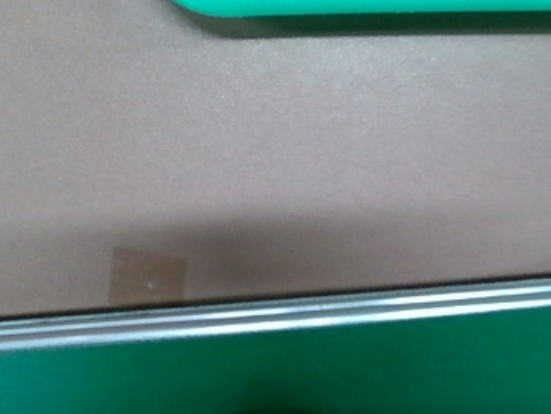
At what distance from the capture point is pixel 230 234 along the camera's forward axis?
23.9cm

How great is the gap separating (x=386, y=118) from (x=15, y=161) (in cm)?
14.2

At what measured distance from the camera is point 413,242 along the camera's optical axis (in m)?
0.24

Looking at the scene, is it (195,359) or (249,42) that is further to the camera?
(249,42)

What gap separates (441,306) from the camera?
0.558 feet

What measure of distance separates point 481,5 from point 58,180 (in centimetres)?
16.5

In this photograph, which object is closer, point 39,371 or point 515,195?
point 39,371

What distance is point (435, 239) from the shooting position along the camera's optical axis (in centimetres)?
23.5

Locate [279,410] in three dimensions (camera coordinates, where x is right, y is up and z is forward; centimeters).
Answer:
(0.1, -5.8, 17.2)

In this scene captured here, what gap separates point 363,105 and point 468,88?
39 mm

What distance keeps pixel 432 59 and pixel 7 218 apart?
172mm

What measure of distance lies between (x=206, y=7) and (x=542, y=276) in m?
0.16

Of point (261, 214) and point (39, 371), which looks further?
point (261, 214)

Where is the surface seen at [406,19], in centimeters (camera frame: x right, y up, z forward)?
(4.8, 6.8, 22.9)

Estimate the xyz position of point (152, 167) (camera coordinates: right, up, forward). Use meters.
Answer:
(-0.047, 0.014, 0.238)

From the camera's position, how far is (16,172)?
241 mm

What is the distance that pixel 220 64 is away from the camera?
0.23 metres

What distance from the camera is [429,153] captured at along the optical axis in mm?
233

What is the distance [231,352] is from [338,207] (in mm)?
85

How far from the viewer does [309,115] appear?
233mm

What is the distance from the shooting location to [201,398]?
0.568 ft
